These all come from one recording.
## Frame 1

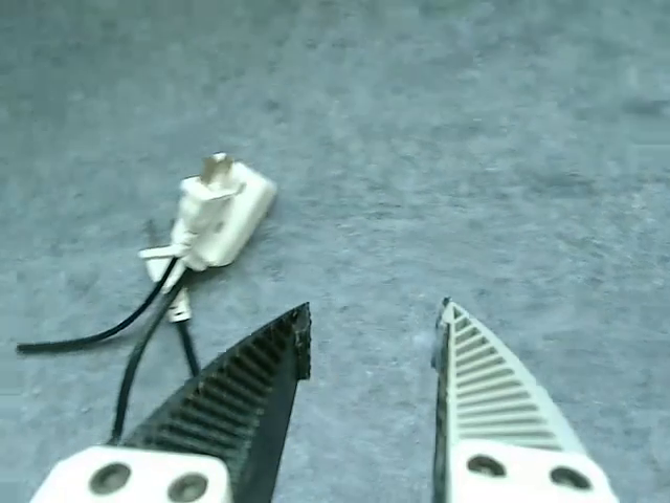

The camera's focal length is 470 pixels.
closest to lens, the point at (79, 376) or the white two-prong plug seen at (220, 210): the white two-prong plug seen at (220, 210)
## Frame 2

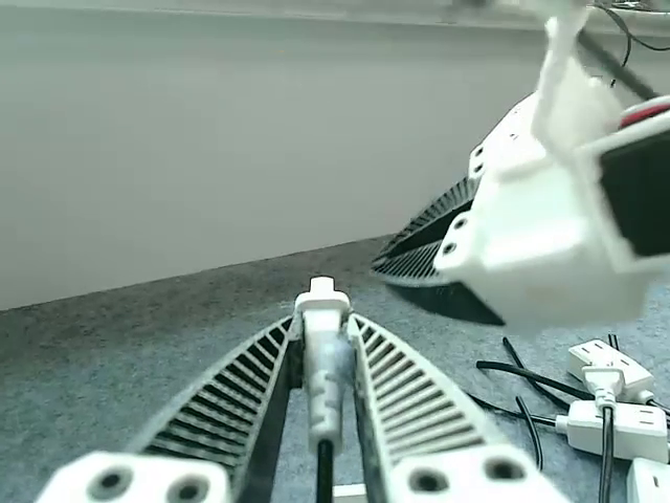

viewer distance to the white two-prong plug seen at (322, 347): 0.122 metres
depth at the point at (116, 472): 0.072 metres
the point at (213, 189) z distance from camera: 0.449 metres
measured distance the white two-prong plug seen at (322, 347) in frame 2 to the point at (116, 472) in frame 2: 0.059 metres
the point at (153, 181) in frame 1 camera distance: 0.237 metres
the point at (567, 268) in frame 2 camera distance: 0.116 metres
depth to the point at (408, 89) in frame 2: 0.497 metres
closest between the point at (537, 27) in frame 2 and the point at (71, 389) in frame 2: the point at (71, 389) in frame 2
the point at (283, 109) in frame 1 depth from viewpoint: 0.225 metres
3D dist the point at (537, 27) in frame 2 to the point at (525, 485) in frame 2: 0.577 metres
